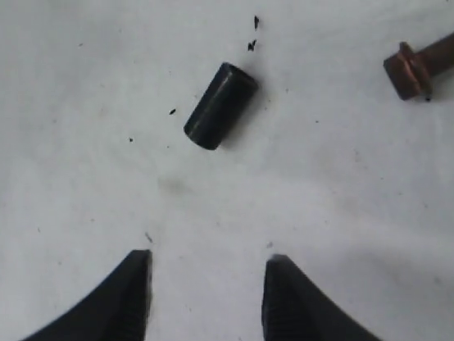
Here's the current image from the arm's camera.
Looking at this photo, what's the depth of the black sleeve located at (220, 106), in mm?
182
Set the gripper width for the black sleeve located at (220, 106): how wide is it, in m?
0.020
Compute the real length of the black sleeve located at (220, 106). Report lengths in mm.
39
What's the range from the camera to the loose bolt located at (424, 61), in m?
0.145
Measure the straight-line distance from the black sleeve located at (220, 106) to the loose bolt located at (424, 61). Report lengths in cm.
8.1
